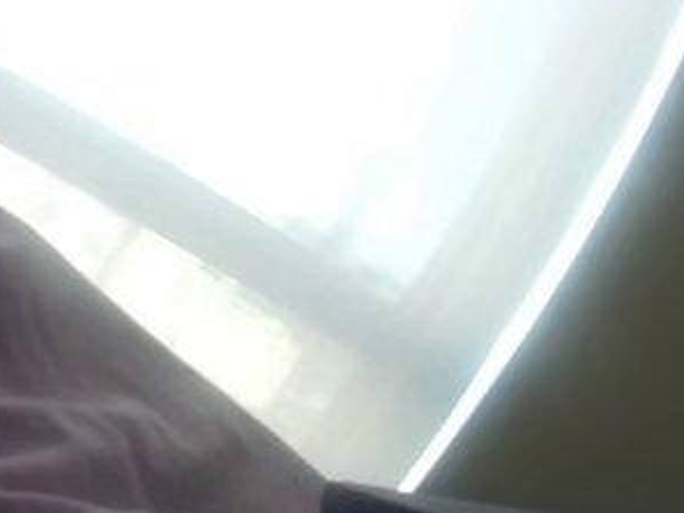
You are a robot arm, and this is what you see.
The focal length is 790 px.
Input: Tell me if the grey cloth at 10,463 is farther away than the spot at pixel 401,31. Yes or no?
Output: no
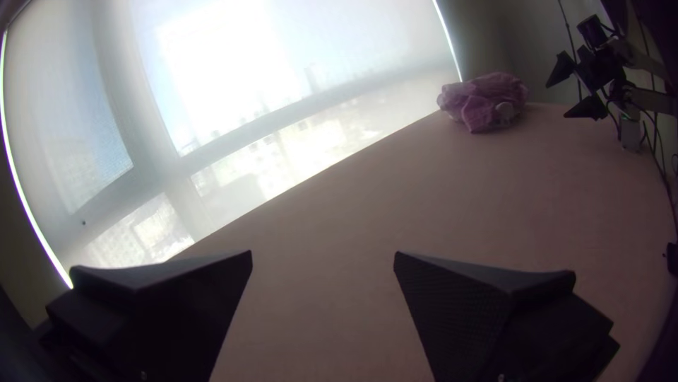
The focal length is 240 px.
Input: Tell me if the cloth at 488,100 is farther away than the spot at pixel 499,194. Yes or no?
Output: yes
